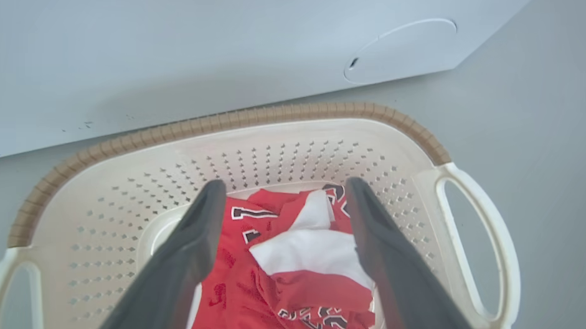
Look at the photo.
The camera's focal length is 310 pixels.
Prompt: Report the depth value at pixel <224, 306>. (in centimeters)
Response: 27.5 centimetres

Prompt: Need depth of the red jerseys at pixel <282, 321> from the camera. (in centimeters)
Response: 24.0 centimetres

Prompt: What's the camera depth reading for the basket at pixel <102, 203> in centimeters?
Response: 25.5 centimetres

